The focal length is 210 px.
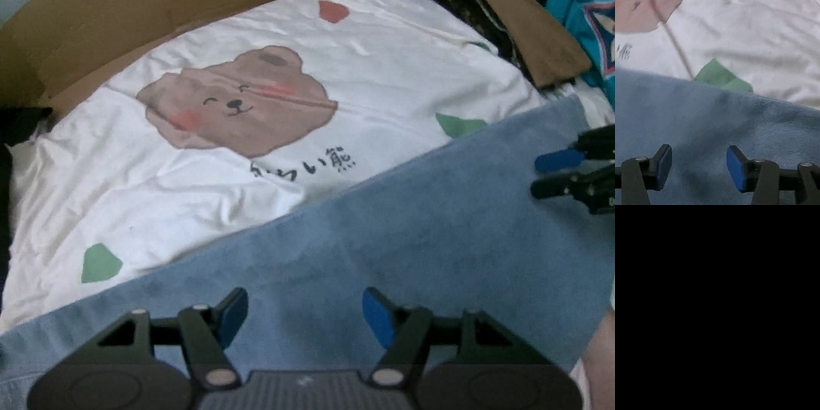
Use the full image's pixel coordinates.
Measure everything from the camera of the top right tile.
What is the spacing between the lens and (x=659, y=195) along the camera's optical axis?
17.3cm

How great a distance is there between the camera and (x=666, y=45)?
27.6 cm

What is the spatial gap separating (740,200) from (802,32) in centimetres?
21.4

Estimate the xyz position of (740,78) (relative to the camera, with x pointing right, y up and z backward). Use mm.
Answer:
(25, 26, -233)

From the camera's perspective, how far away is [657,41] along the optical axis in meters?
0.282

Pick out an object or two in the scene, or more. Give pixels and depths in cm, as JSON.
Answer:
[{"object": "bed", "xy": [762, 18], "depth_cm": 28.0}]

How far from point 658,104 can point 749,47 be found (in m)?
0.127

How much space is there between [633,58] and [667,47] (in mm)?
49

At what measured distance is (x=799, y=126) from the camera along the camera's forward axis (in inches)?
7.36

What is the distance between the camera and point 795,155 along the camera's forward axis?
6.89 inches

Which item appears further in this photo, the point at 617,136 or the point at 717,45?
the point at 717,45

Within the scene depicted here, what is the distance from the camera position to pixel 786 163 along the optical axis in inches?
6.81

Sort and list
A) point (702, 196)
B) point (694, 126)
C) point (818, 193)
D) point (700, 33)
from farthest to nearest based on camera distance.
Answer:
point (700, 33) > point (694, 126) > point (702, 196) > point (818, 193)

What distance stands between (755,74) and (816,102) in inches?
2.90

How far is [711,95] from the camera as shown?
0.712 feet

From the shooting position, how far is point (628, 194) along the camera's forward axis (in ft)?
0.208

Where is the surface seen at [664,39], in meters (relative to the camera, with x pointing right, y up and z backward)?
(-0.073, 0.087, -0.282)

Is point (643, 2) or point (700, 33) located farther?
point (643, 2)
